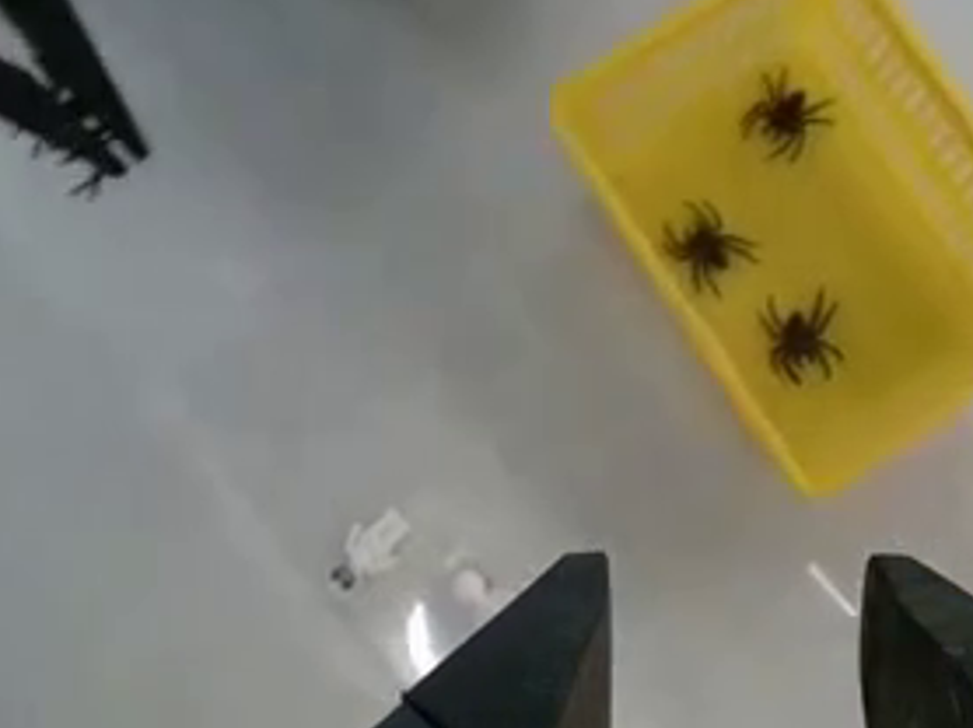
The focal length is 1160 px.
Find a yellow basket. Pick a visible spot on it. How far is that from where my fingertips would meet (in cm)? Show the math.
Where the fingertips would meet: pixel (763, 626), depth ≈ 10.9 cm
Yellow basket: pixel (890, 222), depth ≈ 40.6 cm
Ahead = object depth - fingertip depth = 40.6 - 10.9 = 29.7 cm
Right of the fingertips ≈ 7.4 cm
Down from the fingertips ≈ -9.2 cm
Straight-line distance = sqrt(ahead^2 + right^2 + down^2) = sqrt(29.7^2 + 7.4^2 + (-9.2)^2) = 32.0 cm
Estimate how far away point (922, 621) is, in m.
0.091
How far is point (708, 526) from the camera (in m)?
0.399
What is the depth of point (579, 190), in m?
0.411
